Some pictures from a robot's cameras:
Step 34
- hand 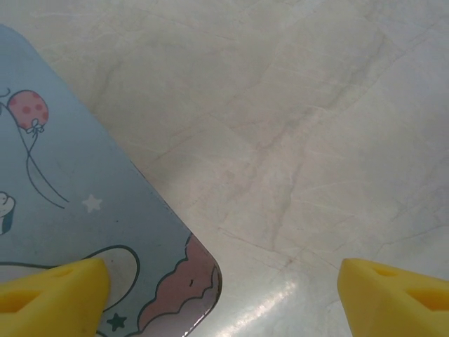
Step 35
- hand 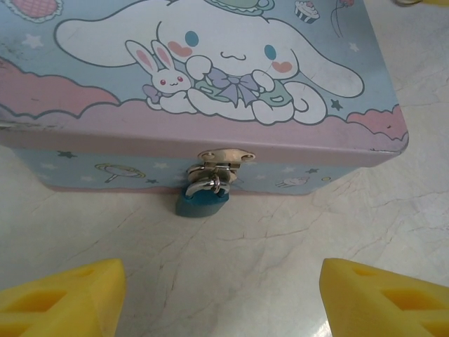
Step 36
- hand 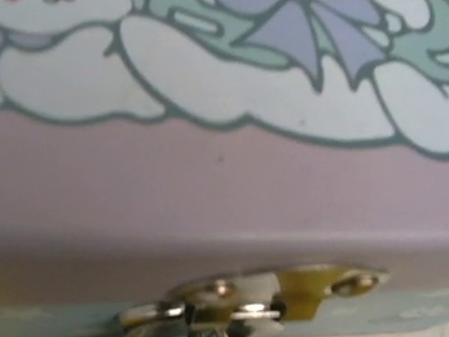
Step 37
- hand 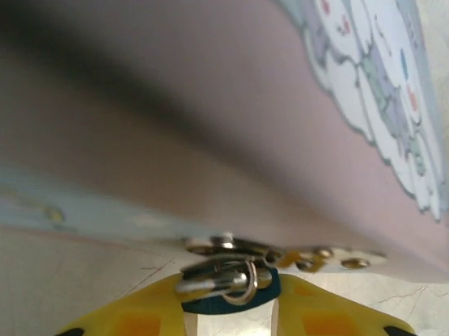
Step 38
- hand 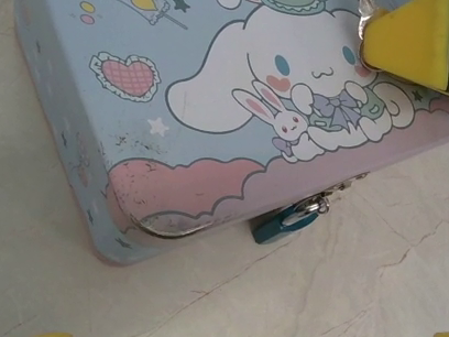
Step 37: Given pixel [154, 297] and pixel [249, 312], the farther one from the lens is pixel [249, 312].
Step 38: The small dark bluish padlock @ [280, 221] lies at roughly one hundred ninety-seven millimetres from the camera.
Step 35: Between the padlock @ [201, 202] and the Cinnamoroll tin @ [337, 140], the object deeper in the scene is the padlock.
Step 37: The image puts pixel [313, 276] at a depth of one hundred sixty-nine millimetres.
